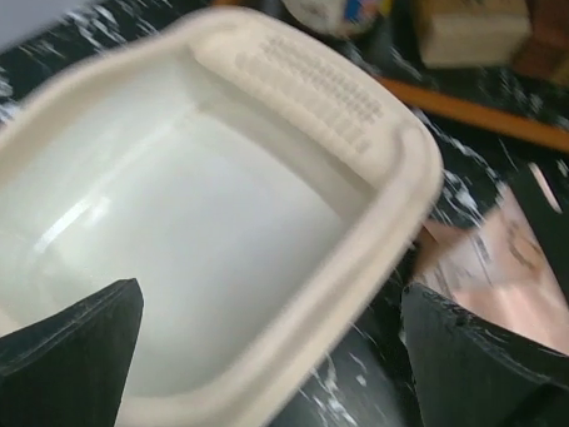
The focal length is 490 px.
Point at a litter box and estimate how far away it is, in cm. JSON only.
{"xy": [218, 163], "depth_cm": 48.6}
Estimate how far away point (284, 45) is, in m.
0.43
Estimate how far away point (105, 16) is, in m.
0.56
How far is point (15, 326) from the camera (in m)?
0.28
